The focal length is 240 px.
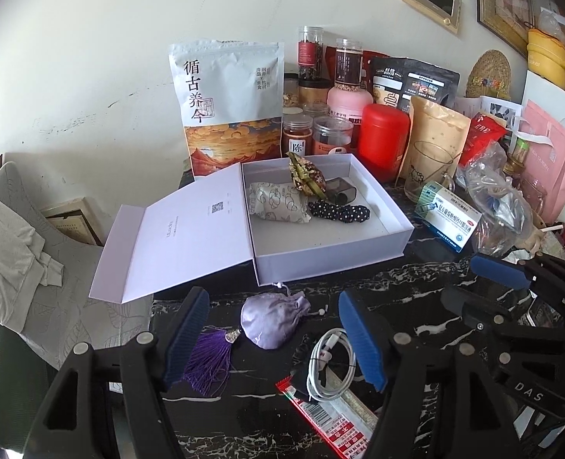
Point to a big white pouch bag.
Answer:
(231, 107)

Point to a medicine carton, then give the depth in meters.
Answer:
(449,215), 0.338 meters

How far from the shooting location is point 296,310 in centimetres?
25.4

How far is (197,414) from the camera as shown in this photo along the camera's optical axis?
0.612ft

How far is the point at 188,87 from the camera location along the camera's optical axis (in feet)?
1.089

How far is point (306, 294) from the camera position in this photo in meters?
0.302

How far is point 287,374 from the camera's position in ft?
0.744

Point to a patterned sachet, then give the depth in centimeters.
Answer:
(278, 206), 36.9 centimeters

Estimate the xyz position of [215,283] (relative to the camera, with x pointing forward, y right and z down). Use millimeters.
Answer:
(312, -91, 75)

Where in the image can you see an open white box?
[332, 243]

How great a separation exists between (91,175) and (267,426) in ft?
2.682

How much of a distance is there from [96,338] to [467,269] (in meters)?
0.885

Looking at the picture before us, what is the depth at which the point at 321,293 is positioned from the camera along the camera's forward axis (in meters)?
0.303

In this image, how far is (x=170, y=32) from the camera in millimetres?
376

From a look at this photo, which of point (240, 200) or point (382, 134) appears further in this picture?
point (382, 134)

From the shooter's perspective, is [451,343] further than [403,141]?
No

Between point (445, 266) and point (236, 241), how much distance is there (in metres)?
0.332

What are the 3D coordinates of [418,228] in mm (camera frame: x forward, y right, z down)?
(388, 251, -1)

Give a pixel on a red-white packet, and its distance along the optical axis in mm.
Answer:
(328, 421), 178 mm

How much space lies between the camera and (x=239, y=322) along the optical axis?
27.2cm

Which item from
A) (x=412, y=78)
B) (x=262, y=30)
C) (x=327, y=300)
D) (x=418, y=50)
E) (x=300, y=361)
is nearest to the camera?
(x=300, y=361)

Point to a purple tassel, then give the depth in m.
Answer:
(210,363), 0.227 m

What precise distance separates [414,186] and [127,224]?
56.7 cm
